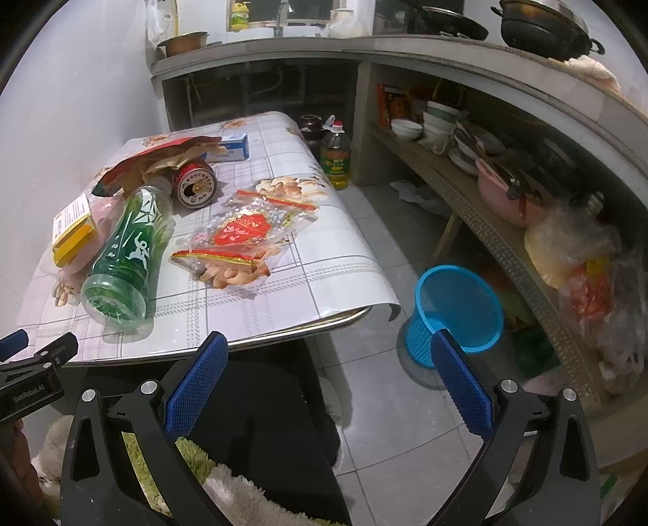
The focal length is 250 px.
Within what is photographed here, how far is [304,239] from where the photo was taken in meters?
0.273

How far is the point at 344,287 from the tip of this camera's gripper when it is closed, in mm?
104

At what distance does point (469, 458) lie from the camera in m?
0.447

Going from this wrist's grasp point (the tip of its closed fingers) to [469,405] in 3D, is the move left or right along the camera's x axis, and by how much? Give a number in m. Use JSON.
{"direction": "right", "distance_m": 0.046}

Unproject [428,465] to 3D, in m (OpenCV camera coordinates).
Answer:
(0.253, 0.511, 0.449)

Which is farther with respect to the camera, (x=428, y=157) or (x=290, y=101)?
(x=290, y=101)

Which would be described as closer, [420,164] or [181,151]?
[181,151]

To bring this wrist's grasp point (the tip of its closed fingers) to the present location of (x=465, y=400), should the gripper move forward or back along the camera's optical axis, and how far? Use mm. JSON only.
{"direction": "back", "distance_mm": 61}

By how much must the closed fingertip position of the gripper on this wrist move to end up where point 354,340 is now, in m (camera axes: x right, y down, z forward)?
(0.067, 0.174, 0.560)

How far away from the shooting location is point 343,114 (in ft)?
4.686

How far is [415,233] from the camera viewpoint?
102.1cm

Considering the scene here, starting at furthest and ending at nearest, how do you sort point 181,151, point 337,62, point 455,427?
1. point 337,62
2. point 455,427
3. point 181,151

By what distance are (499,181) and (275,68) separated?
4.167 ft

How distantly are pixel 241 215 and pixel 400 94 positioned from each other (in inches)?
39.57

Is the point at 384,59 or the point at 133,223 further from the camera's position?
the point at 384,59

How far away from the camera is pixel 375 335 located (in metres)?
0.703

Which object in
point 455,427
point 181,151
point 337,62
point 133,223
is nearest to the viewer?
point 133,223

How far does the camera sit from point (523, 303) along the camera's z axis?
588 millimetres

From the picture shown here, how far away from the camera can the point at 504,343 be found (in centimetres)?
65.6

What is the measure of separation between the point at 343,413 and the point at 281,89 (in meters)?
1.576

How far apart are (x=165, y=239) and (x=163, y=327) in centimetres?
12.3

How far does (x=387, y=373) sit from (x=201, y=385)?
63.6cm

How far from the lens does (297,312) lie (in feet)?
0.696

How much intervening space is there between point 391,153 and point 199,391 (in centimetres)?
127.8

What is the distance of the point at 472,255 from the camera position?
93.2 centimetres

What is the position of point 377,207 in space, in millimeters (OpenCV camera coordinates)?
(220, -277, 1129)

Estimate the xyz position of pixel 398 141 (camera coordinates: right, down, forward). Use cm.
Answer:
(25.9, -47.4, 83.8)
